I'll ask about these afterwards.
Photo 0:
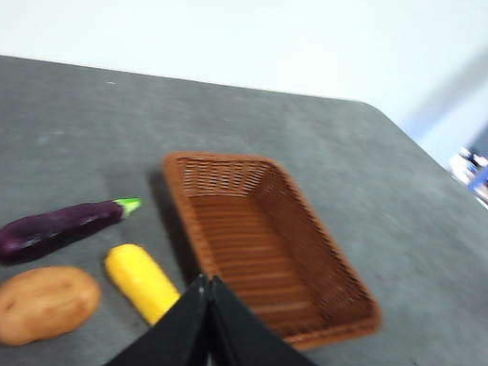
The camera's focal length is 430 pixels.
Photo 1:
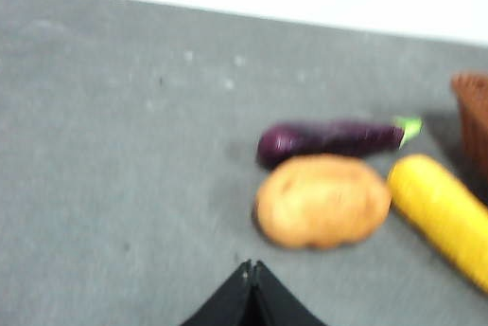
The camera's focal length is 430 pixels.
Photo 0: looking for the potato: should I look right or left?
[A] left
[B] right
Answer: A
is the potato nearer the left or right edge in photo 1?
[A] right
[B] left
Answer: A
